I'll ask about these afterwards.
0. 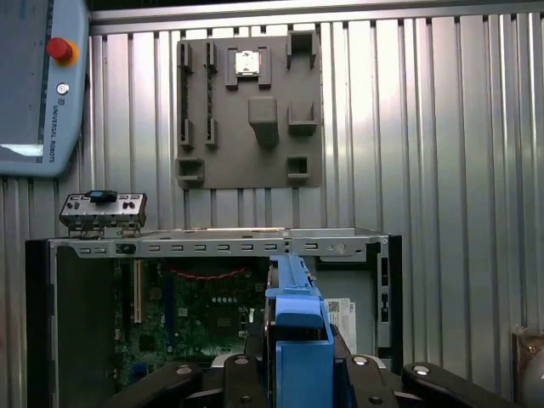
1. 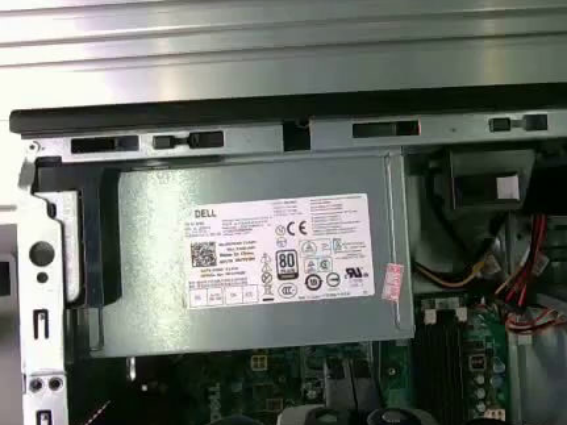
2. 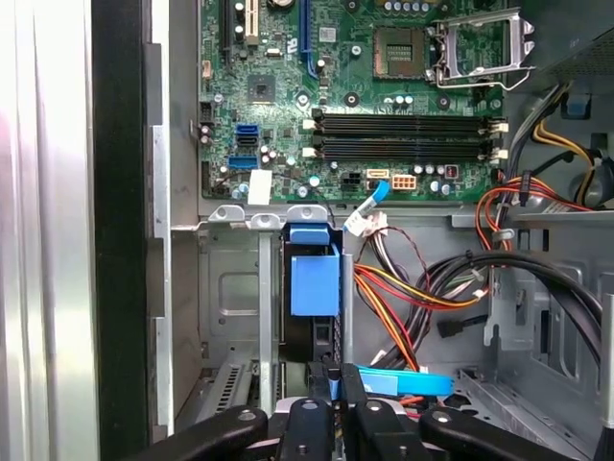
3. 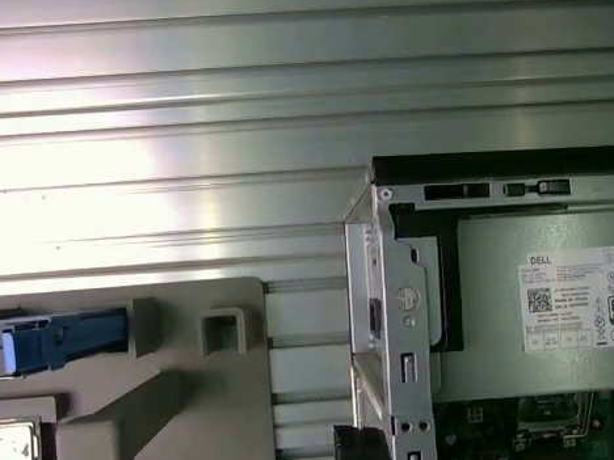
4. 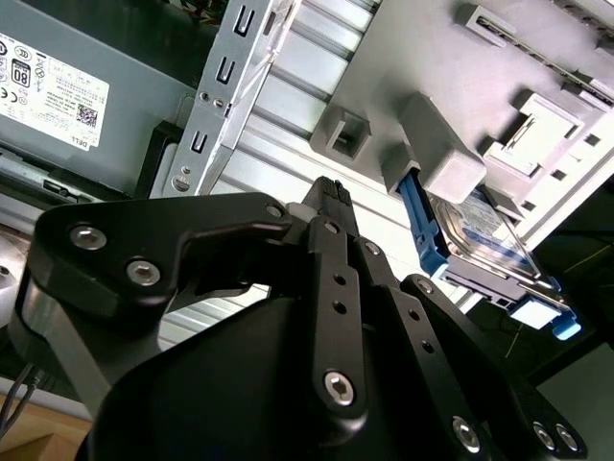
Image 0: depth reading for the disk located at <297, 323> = 13 cm
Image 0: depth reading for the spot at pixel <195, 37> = 49 cm
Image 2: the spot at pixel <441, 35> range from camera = 30 cm
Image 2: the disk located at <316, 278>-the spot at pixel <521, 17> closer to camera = the disk located at <316, 278>
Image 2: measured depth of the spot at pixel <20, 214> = 31 cm
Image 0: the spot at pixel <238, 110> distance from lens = 48 cm
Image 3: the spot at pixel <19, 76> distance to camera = 39 cm
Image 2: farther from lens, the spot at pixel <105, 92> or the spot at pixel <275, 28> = the spot at pixel <275, 28>
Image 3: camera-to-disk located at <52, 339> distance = 24 cm
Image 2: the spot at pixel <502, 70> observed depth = 29 cm
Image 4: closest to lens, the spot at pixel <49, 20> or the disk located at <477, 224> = the spot at pixel <49, 20>
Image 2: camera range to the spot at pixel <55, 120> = 31 cm
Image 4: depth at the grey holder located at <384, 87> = 33 cm
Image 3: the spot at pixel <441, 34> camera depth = 39 cm
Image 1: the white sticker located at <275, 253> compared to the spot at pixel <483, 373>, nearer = the white sticker located at <275, 253>
